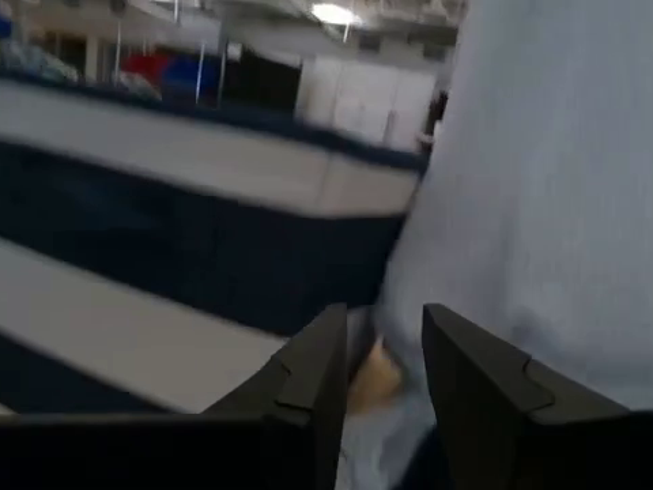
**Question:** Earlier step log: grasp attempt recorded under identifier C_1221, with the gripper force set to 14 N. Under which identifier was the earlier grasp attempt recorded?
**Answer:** The earlier grasp attempt was recorded under identifier C_1221.

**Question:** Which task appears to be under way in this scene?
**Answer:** The gripper appears to be handling pale, fabric-like material next to a striped surface, although the exact task is unclear.

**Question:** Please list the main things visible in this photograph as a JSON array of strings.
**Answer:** ["black gripper jaws", "navy and white striped surface", "pale grey-blue fabric-like material", "small tan object", "bright ceiling light", "blurred room background"]

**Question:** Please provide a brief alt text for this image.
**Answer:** Gripper beside striped and pale material

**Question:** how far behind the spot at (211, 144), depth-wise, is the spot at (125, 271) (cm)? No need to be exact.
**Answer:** Roughly 4 centimeters.

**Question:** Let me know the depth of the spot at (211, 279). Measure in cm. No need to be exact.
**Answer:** It's 22 centimeters away.

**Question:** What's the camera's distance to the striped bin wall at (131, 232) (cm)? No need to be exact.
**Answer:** It's 23 centimeters away.

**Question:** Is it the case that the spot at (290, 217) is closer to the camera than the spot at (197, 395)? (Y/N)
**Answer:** Y

